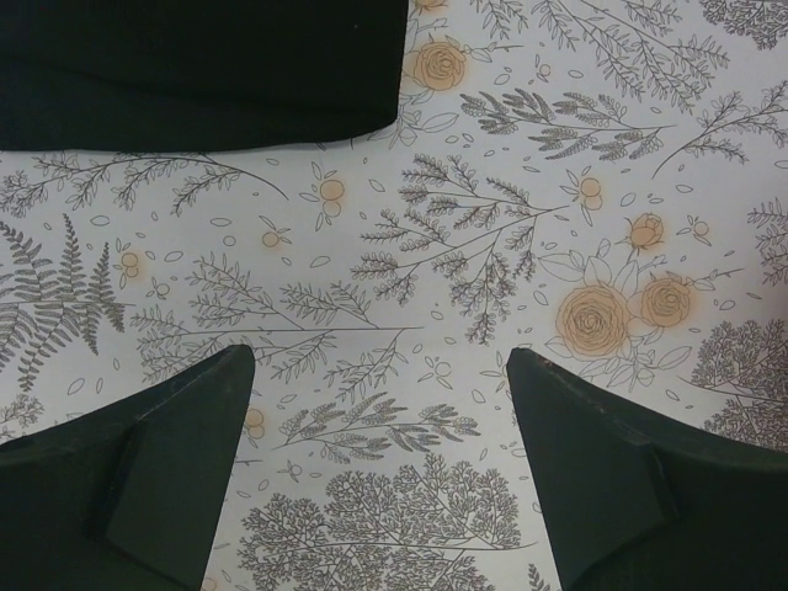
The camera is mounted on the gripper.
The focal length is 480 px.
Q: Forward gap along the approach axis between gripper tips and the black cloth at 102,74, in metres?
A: 0.164 meters
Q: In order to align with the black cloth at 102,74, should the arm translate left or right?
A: Left
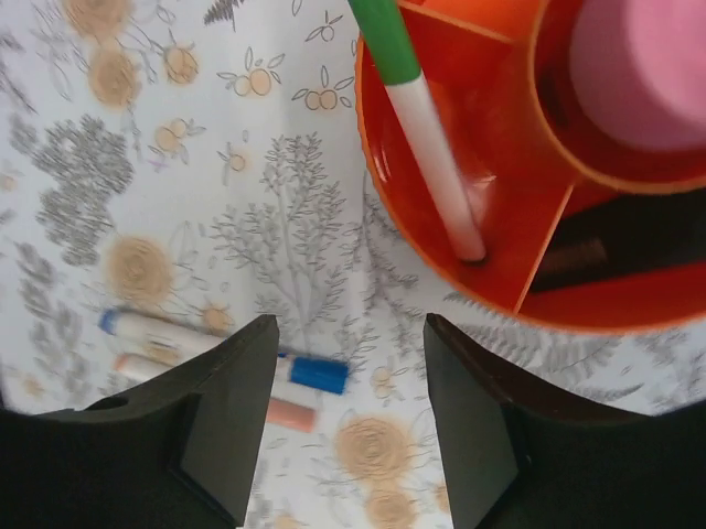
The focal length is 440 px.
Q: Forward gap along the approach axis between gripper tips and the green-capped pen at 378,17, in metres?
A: 0.047 meters
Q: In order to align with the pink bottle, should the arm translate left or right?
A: Right
